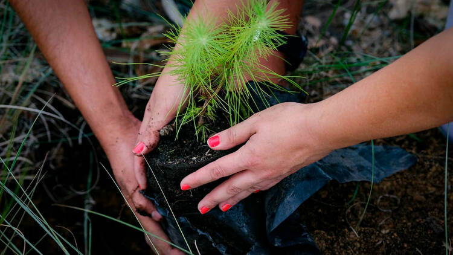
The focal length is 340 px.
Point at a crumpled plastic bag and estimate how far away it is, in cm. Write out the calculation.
Position in the image: (282, 202)
Edges: (183, 247), (398, 147)
Span in pixels = √((398 - 183)² + (247 - 147)²) = 237 px
Physical span ≈ 27.0 cm
Distance from the camera = focal length · physical span / span in pixels = 340 · 27.0 / 237 = 38.7 cm
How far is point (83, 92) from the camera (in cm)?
43.7
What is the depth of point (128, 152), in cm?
43.9
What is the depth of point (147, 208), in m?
0.432
